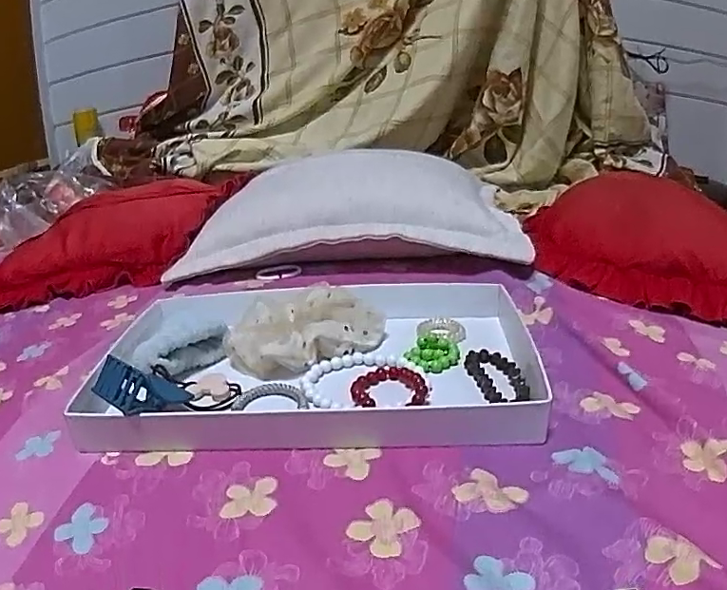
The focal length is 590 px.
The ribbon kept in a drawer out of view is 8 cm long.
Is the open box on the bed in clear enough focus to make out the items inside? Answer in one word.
Yes

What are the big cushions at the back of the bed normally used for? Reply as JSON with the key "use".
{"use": "resting the head on"}

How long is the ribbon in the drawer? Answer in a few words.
8 cm long

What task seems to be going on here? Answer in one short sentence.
Small accessories seem to be being sorted or collected in a shallow box.

please estimate depth for the grey pillow @ (361, 218)
Answer in a sentence.
The grey pillow @ (361, 218) sits about 66.1 cm away.

I want to know how far point (10, 66) is from the camera. Answer in a sentence.
That's 129.4 cm.

Which is closer to the camera if you compare the blue hair clip @ (130, 384) and point (691, 141)? Answer in a sentence.
The blue hair clip @ (130, 384) is the nearer one.

From the camera, how far is the beige scrunchie @ (309, 332)? Answer in a sentence.
Its depth is about 46.2 cm.

